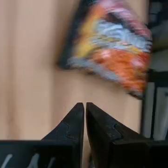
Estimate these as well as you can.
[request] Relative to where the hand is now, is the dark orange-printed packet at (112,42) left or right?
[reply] Right.
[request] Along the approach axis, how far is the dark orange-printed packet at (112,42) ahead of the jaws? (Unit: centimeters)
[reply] 9.4 cm.
